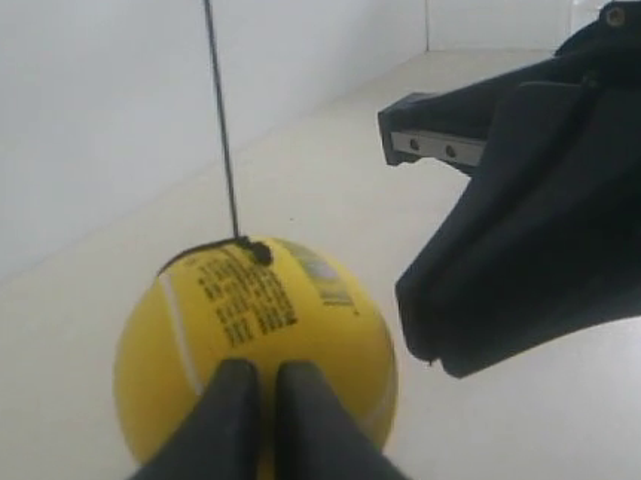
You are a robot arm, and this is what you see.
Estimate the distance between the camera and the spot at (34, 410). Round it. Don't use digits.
Eighteen inches.

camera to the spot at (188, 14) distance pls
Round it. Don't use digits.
Twenty-nine inches.

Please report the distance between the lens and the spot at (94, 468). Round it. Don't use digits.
Sixteen inches.

